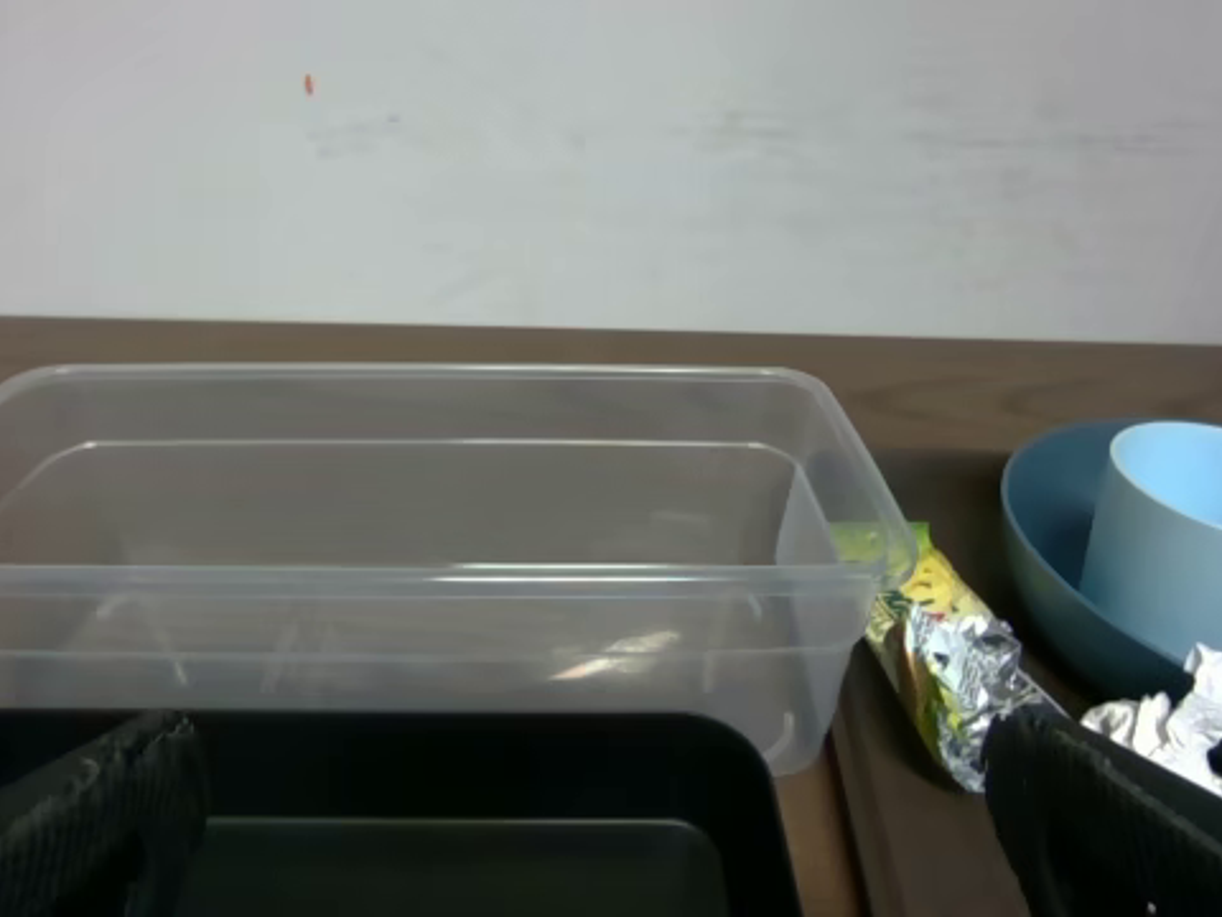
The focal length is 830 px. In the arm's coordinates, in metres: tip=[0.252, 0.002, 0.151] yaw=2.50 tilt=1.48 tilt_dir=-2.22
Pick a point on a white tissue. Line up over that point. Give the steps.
White tissue: at (1164, 734)
Going straight down, the gripper lands: below the picture
Gap right in the picture ≈ 0.172 m
Gap up in the picture ≈ 0.099 m
Picture right, in the arm's axes = (cos(yaw), sin(yaw)) = (cos(2.50), sin(2.50)) = (-0.801, 0.598)
Picture up, in the arm's axes = (-sin(yaw), cos(yaw)) = (-0.598, -0.801)
Move = gap right × picture right + gap up × picture up = 0.172 × (-0.801, 0.598) + 0.099 × (-0.598, -0.801) = (-0.197, 0.024) m
Target = tip + move = (0.252, 0.002) + (-0.197, 0.024) = (0.055, 0.026) m
Distance to move = √((-0.197)² + 0.024²) = 0.198 m
Lined up to begin with (within 0.02 m)? 0.198 ≥ 0.02, so no
